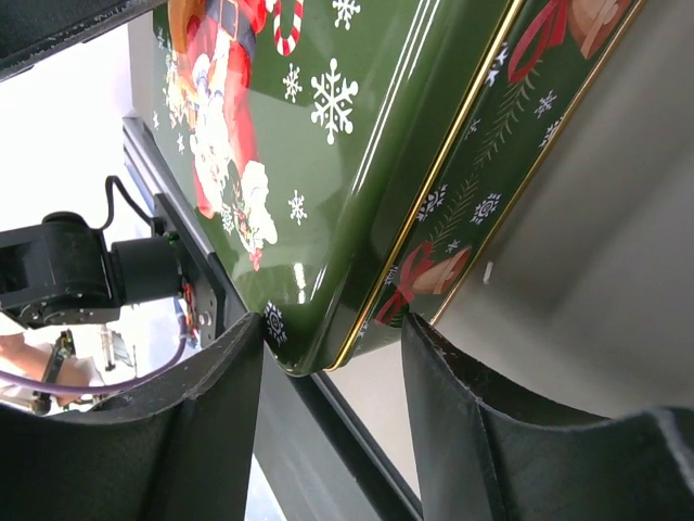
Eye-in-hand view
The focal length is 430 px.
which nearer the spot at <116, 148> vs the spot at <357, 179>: the spot at <357, 179>
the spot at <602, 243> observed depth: 11.5 centimeters
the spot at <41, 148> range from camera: 58.0 centimeters
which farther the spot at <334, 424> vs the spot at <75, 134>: the spot at <75, 134>
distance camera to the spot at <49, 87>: 54.5 centimeters
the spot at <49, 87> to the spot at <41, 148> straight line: 8.5 centimeters
